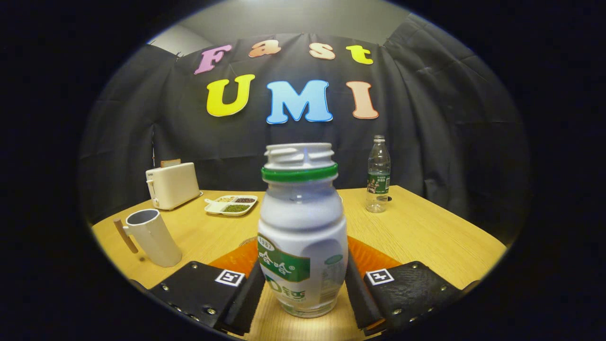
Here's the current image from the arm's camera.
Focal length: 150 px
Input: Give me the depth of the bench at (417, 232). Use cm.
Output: ~24.4 centimetres
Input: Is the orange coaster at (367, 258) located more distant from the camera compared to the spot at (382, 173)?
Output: no
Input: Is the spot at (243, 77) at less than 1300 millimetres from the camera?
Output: yes
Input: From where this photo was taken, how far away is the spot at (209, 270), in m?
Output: ~0.062 metres
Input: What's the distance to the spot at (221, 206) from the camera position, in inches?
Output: ~16.6 inches
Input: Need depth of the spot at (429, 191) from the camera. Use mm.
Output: ~634 millimetres
